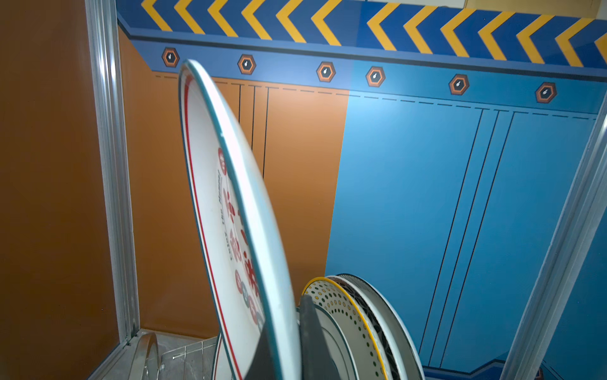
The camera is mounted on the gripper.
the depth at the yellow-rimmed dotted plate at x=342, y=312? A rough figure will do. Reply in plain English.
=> Around 279 mm.
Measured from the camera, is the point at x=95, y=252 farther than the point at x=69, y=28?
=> Yes
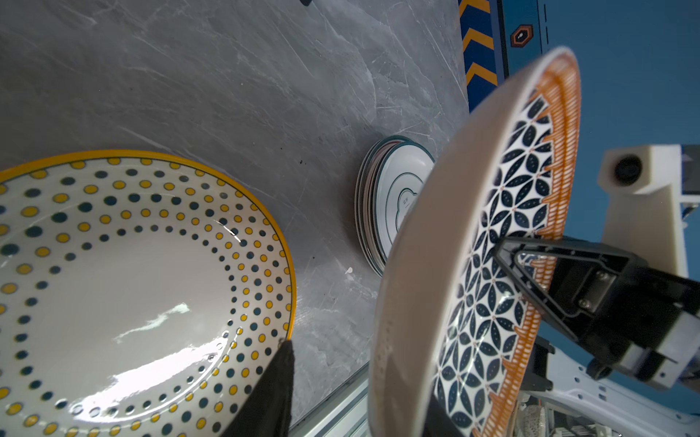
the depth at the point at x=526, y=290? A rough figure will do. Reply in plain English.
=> Around 174 mm.
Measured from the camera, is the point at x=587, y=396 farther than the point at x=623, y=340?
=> Yes
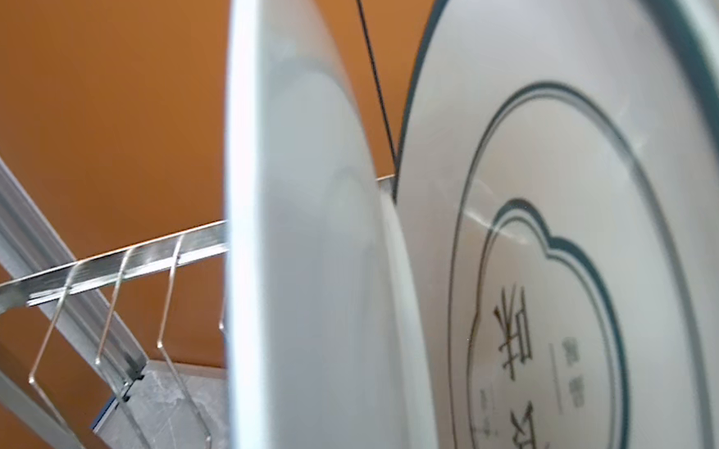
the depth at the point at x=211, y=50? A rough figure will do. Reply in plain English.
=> Around 407 mm.
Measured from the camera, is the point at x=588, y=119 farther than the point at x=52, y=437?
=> No
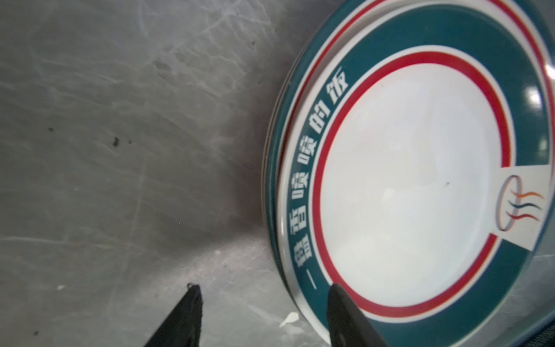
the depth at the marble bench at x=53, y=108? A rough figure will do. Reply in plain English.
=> Around 96 mm.
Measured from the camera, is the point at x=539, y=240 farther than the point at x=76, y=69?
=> Yes
